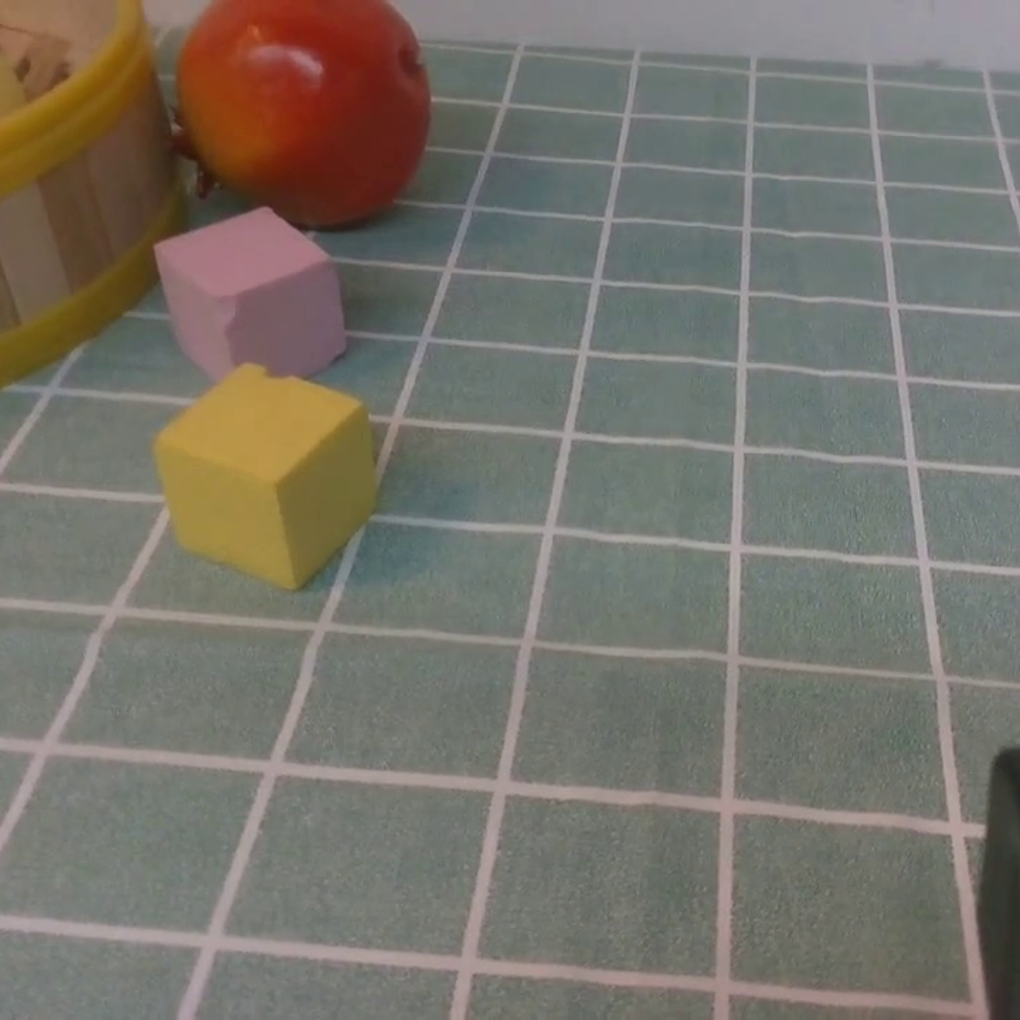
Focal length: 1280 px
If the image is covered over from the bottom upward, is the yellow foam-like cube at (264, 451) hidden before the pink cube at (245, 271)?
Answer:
Yes.
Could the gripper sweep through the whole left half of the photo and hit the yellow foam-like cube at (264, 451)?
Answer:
Yes.
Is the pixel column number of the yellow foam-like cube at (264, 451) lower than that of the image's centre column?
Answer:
Yes.
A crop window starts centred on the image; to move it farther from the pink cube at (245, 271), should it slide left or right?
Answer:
Right.
